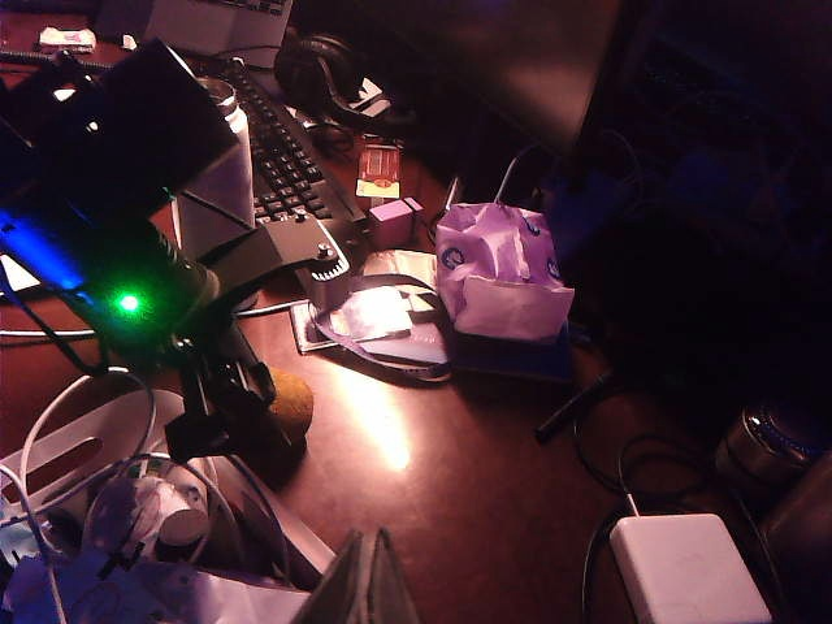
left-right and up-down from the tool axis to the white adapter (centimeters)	right 17.6; down 26.9
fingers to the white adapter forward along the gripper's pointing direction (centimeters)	18.2
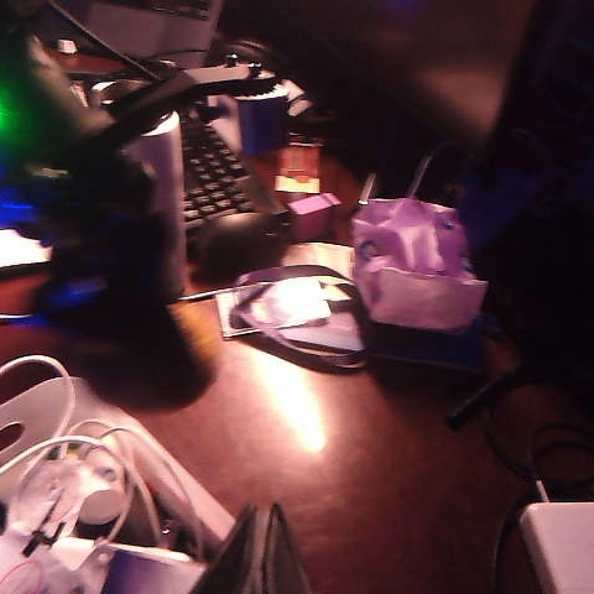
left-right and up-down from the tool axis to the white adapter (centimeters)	right 19.3; down 26.7
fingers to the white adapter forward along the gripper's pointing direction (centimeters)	18.1
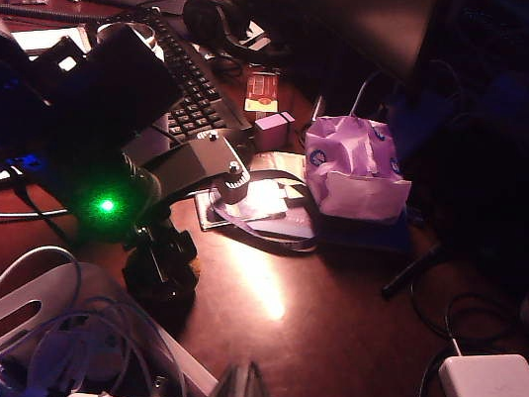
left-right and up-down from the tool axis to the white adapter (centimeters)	right 18.6; down 26.7
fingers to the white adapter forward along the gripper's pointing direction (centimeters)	18.3
